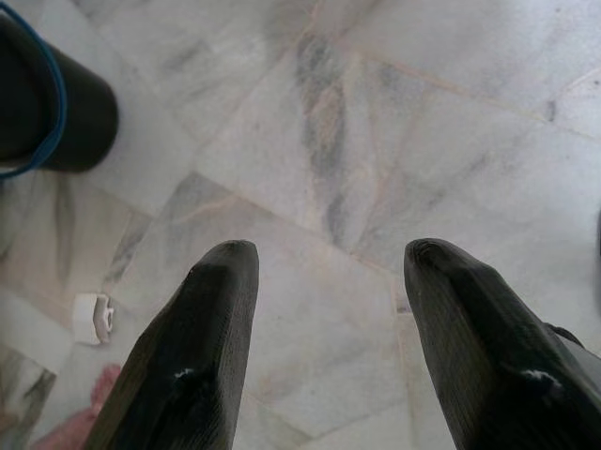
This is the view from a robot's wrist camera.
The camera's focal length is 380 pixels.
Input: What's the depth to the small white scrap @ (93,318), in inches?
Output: Approximately 30.9 inches.
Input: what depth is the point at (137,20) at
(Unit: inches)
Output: Somewhere near 32.1 inches.
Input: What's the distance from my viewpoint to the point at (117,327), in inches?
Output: Estimated at 31.3 inches.
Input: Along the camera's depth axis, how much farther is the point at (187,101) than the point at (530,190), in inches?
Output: Close to 7.4 inches.
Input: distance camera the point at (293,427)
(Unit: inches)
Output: 26.7 inches.
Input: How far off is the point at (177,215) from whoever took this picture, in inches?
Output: About 29.9 inches.
